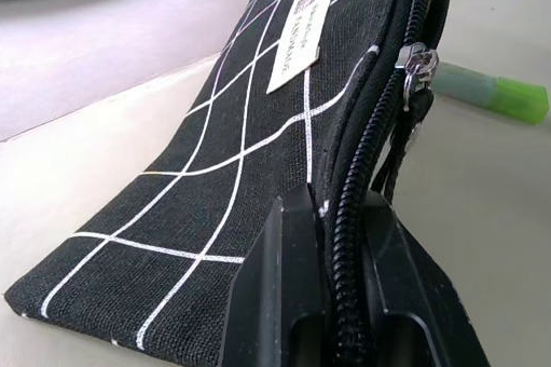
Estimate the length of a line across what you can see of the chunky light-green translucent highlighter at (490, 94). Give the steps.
Physical span ≈ 2.0 cm
Edges: (487, 109), (495, 77)
Span in the image = sqrt((495 - 487)^2 + (109 - 77)^2) = 33 px
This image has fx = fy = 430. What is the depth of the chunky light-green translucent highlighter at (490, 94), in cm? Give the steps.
Depth = focal length * physical span / span in the image = 430 * 2.0 / 33 = 26.1 cm
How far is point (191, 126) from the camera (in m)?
0.18
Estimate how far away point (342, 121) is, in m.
0.09
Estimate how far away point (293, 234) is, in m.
0.07
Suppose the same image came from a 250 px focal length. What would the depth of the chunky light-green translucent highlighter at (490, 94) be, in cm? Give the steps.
Depth = focal length * physical span / span in the image = 250 * 2.0 / 33 = 15.2 cm
